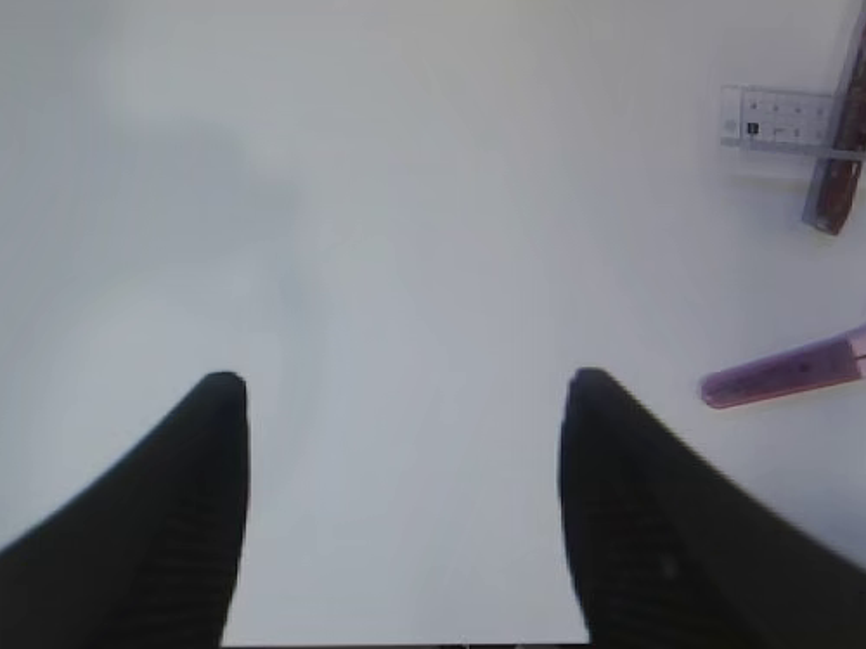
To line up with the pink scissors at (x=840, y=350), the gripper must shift right.
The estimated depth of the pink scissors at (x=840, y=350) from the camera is 38.7 cm.
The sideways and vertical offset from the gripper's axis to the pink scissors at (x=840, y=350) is 19.9 cm to the right and 12.7 cm down.
